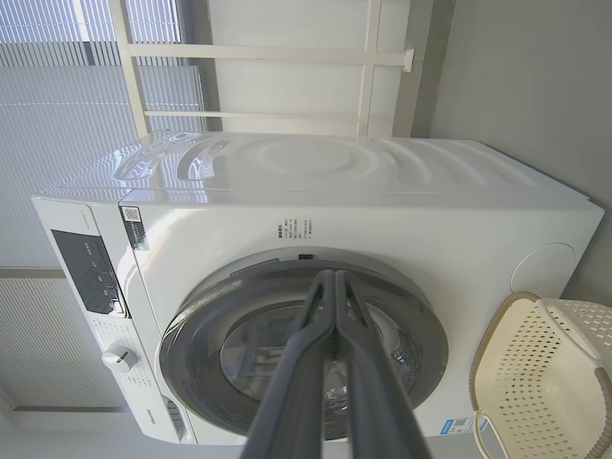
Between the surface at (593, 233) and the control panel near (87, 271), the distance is seventy-two centimetres.
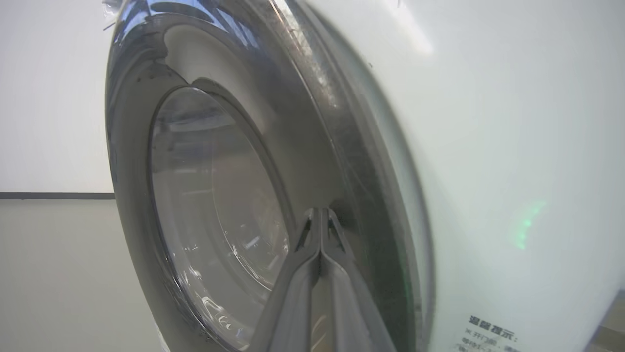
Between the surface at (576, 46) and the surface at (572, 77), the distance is one centimetre.
